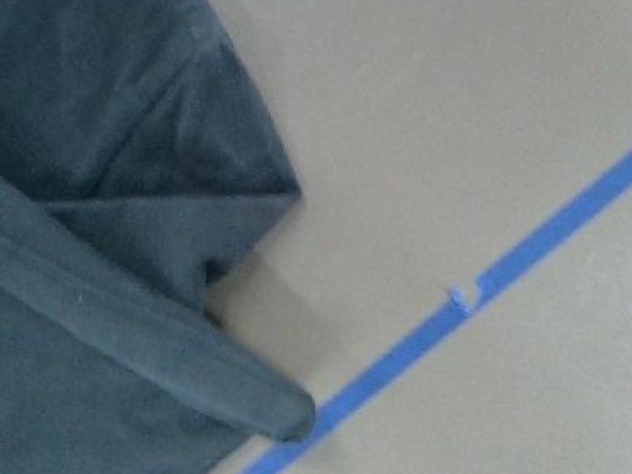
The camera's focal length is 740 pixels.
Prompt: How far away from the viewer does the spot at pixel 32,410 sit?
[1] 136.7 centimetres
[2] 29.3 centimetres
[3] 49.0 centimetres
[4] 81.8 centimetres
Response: 2

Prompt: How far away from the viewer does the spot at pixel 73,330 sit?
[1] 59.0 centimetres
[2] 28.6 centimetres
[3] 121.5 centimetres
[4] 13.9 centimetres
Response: 2

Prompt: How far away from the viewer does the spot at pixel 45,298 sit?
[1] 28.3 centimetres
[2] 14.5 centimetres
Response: 1

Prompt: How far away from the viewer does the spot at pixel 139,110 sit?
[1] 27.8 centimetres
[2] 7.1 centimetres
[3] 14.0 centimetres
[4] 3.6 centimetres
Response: 1

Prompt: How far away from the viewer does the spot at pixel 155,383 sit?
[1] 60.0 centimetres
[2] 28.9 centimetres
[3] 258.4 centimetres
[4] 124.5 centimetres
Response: 2

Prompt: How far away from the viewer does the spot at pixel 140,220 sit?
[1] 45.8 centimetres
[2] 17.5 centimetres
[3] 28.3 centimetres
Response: 3

